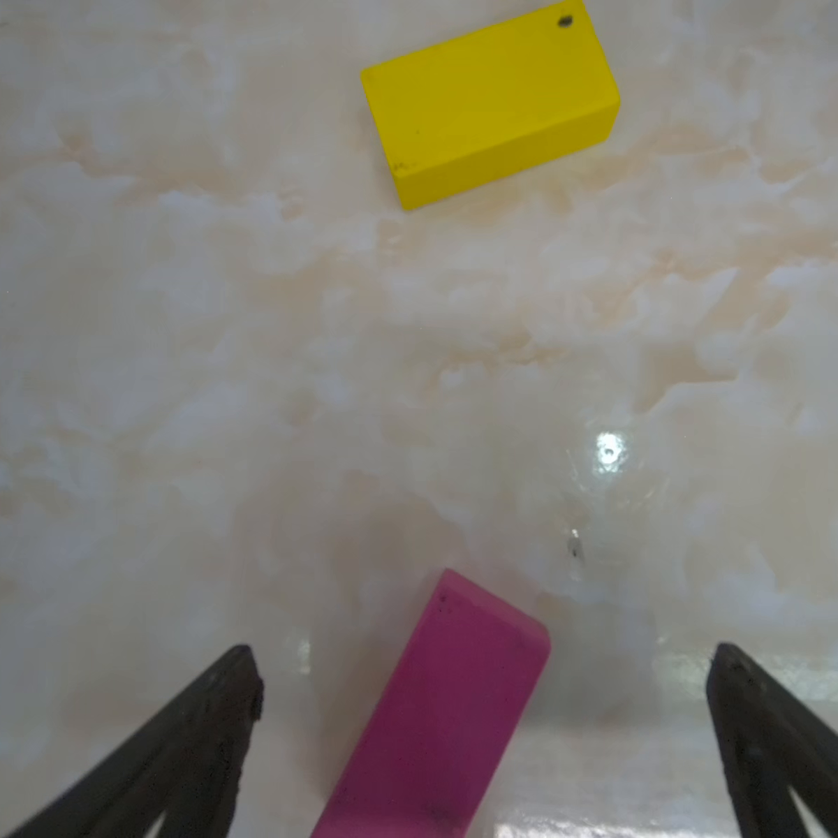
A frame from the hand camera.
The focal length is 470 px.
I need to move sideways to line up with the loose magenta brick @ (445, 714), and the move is 9 mm left.
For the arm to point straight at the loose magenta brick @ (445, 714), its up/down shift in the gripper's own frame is 13 mm down.
